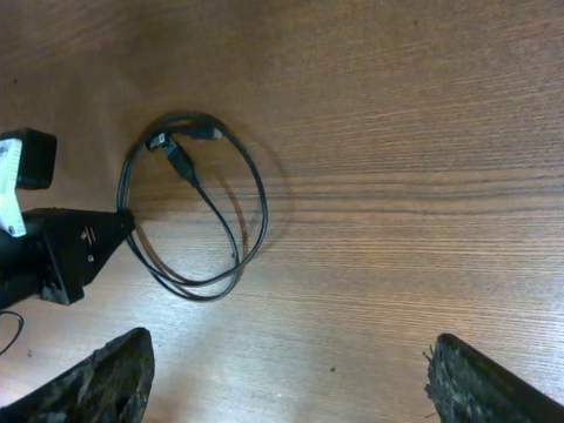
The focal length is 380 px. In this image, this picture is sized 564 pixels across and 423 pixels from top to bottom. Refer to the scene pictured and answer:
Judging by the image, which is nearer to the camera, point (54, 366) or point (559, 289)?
point (559, 289)

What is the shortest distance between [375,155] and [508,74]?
0.090 metres

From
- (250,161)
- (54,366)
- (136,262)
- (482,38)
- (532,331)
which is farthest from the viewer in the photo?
(54,366)

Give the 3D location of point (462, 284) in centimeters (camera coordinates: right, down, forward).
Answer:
(12.4, 5.0, 25.5)

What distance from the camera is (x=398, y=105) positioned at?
0.241 metres

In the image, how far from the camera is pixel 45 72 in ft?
1.252

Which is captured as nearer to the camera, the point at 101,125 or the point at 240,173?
the point at 240,173

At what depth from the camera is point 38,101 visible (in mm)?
399

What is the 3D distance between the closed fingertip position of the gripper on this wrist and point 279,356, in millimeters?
274

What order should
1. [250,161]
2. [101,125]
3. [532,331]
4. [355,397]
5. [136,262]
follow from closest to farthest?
1. [532,331]
2. [250,161]
3. [355,397]
4. [101,125]
5. [136,262]

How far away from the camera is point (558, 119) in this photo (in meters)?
0.204

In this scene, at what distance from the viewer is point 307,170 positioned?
0.284 m

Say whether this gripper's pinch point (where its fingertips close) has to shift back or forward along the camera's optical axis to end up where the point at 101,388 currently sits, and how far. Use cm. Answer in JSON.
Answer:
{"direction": "back", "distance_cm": 2.3}

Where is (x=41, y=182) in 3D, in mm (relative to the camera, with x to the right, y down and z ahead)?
(-182, -22, 294)

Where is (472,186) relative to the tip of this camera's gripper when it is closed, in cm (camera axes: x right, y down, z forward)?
(11.7, -5.0, 14.0)

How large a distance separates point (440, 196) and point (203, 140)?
0.622 ft

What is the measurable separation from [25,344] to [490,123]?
0.659 m

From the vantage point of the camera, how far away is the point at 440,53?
0.728 ft

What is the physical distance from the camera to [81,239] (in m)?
0.309

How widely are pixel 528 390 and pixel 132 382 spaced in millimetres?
78

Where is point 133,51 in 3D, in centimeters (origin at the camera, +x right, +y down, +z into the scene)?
(-12.5, -13.6, 32.5)

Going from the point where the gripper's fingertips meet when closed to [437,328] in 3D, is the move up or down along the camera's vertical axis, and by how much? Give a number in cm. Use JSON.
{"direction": "down", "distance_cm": 5.0}

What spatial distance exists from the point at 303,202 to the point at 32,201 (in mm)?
350

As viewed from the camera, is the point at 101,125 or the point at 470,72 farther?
the point at 101,125

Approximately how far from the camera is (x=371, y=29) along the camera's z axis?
0.236 meters

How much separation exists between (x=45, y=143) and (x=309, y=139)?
0.199m

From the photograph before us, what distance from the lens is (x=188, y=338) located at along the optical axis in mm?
401
